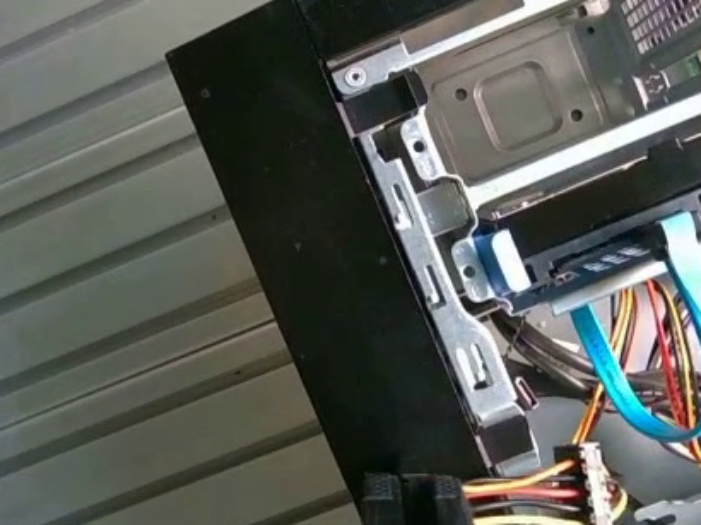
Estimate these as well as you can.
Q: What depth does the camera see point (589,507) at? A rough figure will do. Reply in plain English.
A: The camera is 173 mm from point (589,507).
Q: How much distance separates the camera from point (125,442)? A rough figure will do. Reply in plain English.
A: 360 mm.
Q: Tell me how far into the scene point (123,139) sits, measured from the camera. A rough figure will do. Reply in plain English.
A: It's roughly 348 mm from the lens.
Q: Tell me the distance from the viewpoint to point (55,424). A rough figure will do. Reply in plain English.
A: Close to 362 mm.
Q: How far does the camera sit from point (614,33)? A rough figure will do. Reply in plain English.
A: 313 mm.
